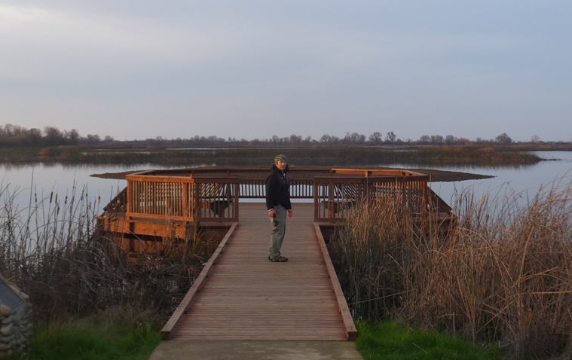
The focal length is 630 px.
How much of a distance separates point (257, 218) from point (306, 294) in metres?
7.94

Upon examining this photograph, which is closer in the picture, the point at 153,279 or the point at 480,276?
the point at 480,276

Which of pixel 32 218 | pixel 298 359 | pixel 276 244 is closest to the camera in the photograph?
pixel 298 359

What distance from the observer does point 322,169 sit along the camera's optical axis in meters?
20.9

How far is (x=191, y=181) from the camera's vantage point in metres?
13.9

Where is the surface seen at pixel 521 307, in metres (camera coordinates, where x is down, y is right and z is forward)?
(1.22, 2.25, 6.02)

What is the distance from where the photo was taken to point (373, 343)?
590 cm

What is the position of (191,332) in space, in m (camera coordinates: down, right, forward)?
(1.54, -0.96, 6.34)

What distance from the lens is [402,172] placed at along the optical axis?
1758cm

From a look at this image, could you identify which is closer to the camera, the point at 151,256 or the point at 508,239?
the point at 508,239

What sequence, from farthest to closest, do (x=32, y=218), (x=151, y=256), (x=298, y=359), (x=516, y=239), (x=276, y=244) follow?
(x=32, y=218)
(x=151, y=256)
(x=276, y=244)
(x=516, y=239)
(x=298, y=359)

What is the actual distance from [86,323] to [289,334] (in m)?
2.27

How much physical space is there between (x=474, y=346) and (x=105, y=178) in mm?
35858

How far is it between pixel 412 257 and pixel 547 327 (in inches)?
149

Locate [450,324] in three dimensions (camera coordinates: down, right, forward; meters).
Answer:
(1.57, 1.79, 6.84)

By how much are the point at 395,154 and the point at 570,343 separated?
52410 mm

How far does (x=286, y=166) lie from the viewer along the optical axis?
1019 centimetres

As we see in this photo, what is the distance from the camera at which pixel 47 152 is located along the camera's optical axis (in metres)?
63.1

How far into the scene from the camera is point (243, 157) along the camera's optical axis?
188ft

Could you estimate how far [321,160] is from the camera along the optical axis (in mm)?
56150

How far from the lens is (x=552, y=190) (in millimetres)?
6891

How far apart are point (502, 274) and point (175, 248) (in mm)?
7851

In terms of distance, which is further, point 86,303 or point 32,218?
point 32,218
